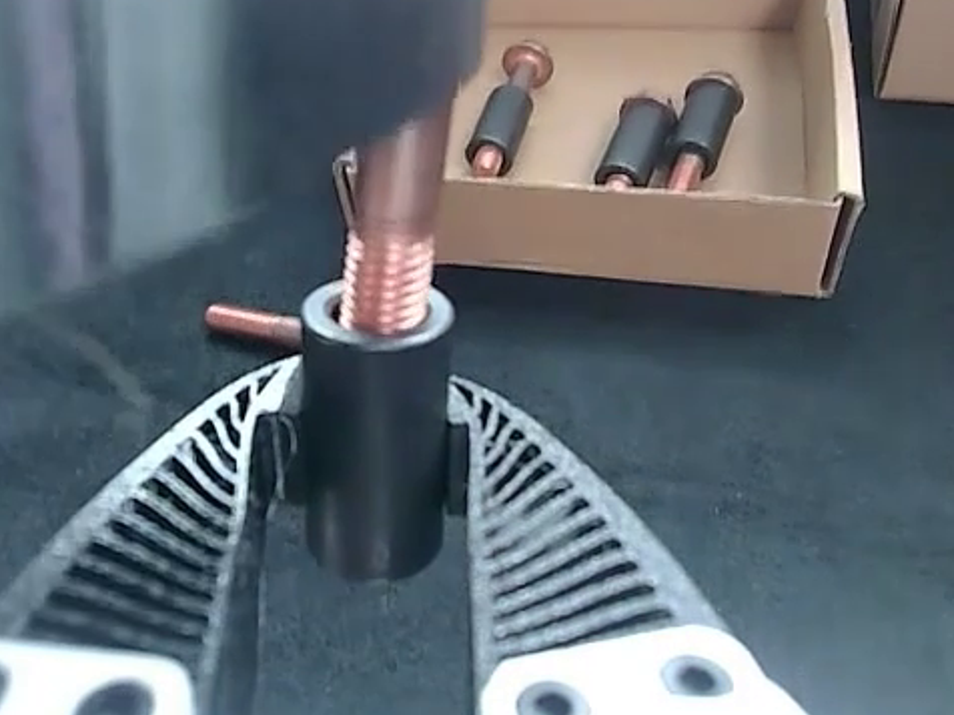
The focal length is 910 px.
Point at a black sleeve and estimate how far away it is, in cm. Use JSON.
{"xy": [379, 427], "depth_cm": 11.4}
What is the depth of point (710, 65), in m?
0.366
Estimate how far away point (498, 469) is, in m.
0.109
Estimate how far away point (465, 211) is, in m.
0.281
